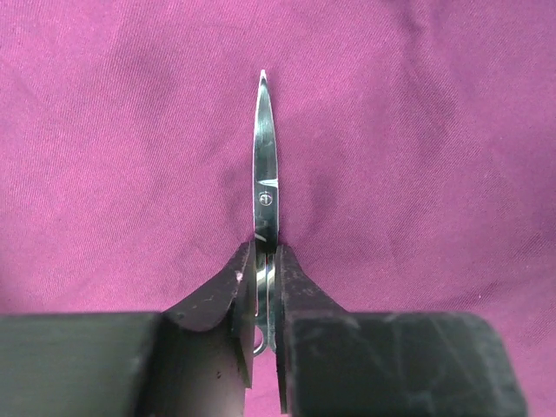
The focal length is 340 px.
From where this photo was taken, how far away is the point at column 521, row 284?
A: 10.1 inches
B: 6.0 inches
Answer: B
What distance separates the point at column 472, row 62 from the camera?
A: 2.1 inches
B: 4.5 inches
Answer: B
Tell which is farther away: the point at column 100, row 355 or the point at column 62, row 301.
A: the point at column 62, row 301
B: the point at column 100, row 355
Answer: A
